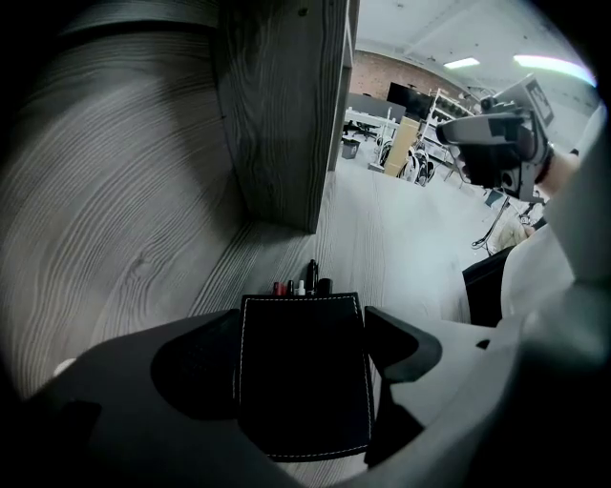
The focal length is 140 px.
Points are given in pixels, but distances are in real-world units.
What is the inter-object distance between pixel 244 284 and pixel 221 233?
0.275ft

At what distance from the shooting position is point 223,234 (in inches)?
8.01

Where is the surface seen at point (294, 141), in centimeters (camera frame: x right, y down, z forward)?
(-0.9, -10.7, 13.6)

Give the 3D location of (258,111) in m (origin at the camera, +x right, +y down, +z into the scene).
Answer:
(-0.047, -0.137, 0.116)

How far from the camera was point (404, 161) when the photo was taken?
5.407ft

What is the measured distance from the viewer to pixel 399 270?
212 millimetres

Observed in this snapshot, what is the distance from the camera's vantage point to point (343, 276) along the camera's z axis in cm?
20.1

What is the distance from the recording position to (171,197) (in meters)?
0.11

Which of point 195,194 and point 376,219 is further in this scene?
point 376,219

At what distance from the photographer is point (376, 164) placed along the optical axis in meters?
2.02

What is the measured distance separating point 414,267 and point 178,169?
356mm

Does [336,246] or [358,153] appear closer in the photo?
[336,246]

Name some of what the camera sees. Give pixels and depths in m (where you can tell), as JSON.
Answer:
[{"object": "upright divider", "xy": [283, 115], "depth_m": 0.116}, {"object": "black pen holder", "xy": [304, 371]}]

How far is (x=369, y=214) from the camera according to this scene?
0.29 metres

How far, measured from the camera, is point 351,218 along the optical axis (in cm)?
27.6

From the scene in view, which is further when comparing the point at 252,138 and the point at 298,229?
the point at 298,229

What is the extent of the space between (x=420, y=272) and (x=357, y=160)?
2550 millimetres

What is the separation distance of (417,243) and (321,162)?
254 millimetres
